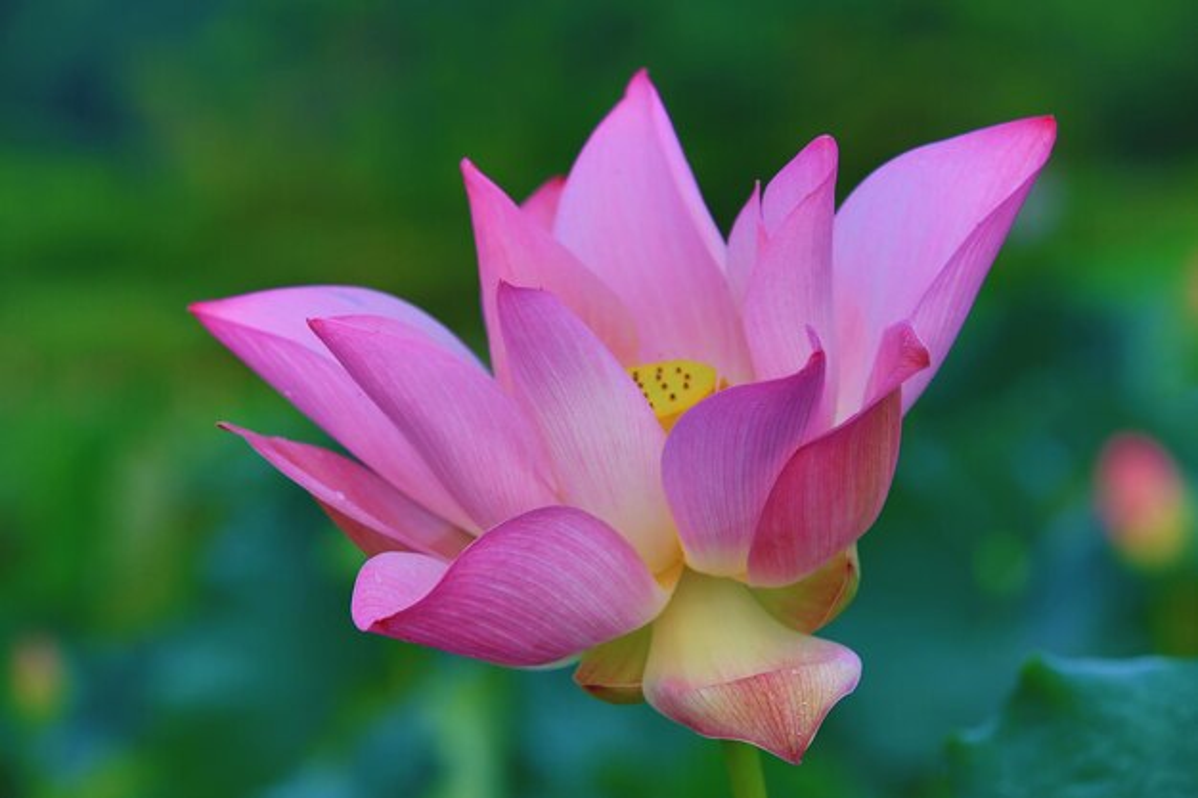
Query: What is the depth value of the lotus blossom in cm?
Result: 70.1 centimetres
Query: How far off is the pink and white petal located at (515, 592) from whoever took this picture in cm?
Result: 65.3 centimetres
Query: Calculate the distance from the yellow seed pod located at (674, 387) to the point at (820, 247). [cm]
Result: 10.0 centimetres
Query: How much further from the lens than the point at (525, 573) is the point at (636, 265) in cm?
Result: 15.3 centimetres
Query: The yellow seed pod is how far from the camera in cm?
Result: 78.0 centimetres
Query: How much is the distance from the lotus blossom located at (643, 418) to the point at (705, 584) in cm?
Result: 4.8 centimetres
